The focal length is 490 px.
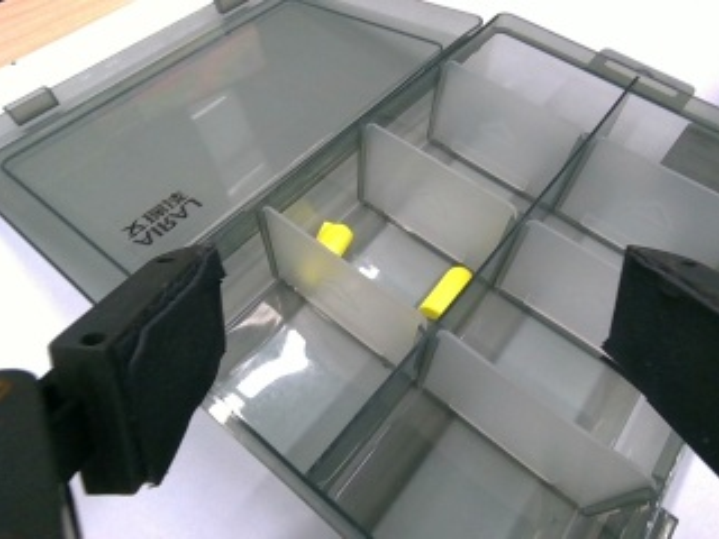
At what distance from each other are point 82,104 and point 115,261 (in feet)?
0.319

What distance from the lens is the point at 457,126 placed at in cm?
20.7

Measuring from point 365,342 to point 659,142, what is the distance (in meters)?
0.152

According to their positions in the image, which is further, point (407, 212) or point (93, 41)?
point (93, 41)

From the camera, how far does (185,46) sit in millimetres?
258

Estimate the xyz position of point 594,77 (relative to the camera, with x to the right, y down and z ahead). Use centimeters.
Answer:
(9.9, -8.1, 20.0)

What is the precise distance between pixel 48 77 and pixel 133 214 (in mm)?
110

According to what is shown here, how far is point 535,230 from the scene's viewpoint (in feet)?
0.484

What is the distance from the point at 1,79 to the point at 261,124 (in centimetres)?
13.5

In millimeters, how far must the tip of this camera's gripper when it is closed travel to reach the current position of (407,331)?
32

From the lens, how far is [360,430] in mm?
126

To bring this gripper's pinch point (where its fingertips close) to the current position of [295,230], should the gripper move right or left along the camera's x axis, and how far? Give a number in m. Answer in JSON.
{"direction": "left", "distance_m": 0.034}

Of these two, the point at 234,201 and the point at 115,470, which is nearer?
the point at 115,470

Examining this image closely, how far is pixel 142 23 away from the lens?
0.273 m

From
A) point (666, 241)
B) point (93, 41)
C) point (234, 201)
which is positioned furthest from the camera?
point (93, 41)

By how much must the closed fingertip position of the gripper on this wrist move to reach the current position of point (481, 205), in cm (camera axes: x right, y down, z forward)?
(2.4, -2.3, 4.6)

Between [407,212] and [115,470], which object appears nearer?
[115,470]

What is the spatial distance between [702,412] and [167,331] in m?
0.085

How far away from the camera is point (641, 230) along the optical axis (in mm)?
178

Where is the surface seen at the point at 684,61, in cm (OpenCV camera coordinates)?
(18.3, -11.7, 26.3)

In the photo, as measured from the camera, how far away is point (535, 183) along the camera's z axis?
19.9 centimetres

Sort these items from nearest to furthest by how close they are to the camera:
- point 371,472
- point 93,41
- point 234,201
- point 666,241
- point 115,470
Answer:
point 115,470 < point 371,472 < point 666,241 < point 234,201 < point 93,41

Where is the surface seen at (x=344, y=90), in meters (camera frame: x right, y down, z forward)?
(-0.007, -0.087, 0.239)

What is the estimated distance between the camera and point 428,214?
0.588 feet

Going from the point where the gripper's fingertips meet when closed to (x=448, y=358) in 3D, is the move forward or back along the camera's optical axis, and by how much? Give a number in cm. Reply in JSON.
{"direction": "forward", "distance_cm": 2.1}

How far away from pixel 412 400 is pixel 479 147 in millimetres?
113

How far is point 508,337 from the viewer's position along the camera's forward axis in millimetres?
171
